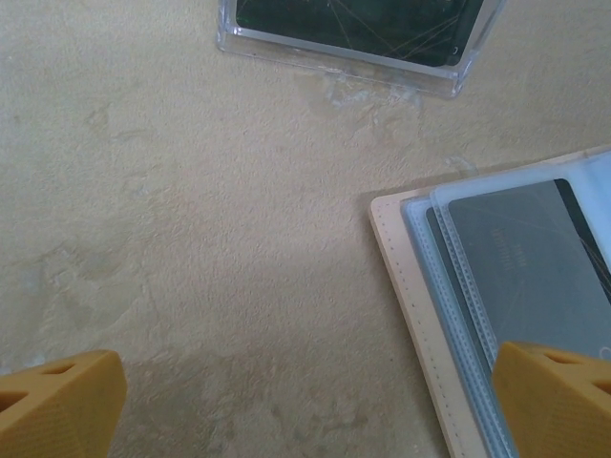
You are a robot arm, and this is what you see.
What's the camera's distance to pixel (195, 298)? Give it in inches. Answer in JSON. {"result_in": 4.9}
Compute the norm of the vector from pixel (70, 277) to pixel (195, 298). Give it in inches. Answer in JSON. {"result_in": 1.6}
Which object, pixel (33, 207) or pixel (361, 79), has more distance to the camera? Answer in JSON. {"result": "pixel (361, 79)"}
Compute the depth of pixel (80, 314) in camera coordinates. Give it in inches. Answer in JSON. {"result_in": 4.7}
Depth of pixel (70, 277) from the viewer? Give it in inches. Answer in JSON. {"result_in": 4.8}
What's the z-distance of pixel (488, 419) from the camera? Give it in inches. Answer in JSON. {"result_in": 4.6}
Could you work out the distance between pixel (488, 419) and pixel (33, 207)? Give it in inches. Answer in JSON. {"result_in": 6.6}
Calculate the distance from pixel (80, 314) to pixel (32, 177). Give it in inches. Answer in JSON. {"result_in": 2.1}
